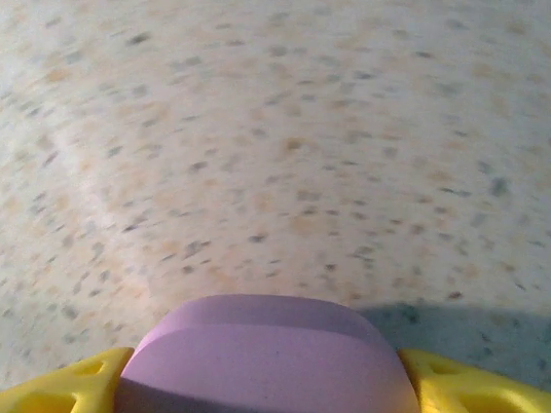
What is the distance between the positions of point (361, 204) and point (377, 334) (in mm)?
36

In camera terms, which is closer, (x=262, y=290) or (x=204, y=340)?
(x=204, y=340)

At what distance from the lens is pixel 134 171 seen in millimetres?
106

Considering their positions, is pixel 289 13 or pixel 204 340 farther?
pixel 289 13

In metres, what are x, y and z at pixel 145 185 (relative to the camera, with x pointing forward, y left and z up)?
(0.106, 0.035, 0.006)

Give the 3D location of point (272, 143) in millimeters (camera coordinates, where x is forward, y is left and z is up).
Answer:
(103, 1, 16)

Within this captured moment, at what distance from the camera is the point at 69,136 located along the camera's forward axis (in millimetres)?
106

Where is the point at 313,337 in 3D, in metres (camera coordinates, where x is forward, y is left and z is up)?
(0.070, -0.007, -0.023)

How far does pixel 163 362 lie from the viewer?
7.0 centimetres

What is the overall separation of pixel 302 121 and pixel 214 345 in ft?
0.192

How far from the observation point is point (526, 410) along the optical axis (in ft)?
0.218

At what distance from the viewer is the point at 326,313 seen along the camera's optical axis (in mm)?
76

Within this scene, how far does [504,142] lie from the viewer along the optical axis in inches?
3.90

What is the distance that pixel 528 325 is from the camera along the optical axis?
0.103m

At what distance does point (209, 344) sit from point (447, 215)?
0.067 m

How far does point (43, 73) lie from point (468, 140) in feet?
0.360

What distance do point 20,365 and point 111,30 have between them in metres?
0.099

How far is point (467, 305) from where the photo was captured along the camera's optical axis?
0.341 feet

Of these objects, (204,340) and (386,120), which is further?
(386,120)

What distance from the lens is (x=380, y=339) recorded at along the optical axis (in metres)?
0.076

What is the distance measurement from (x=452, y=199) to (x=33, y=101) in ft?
0.367
